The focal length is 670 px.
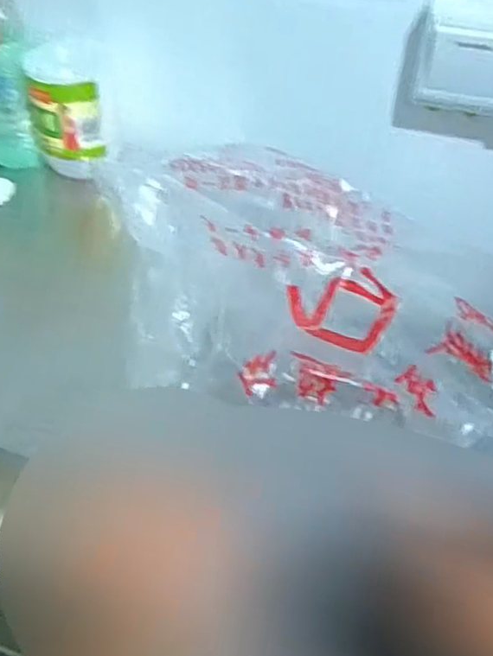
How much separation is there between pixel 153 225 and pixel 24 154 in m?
0.33

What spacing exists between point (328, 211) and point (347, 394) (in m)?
0.17

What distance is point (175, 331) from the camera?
48.3 cm

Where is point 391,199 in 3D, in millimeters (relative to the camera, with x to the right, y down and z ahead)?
(164, -146, 763)

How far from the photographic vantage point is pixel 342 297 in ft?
1.72

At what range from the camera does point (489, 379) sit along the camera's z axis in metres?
0.44

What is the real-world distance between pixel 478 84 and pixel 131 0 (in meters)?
0.37

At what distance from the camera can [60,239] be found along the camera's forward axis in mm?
845

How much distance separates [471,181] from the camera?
0.69 metres

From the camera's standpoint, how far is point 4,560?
0.95 m

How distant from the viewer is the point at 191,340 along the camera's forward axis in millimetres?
477

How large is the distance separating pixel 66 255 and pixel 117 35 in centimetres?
28.2

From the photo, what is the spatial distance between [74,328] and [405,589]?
522mm

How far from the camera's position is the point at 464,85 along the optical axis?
1.884ft

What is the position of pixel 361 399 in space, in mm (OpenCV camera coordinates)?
(76, 47, 446)

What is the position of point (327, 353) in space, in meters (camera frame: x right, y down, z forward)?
(0.059, 0.018, 0.489)

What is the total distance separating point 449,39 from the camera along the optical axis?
55.3 centimetres
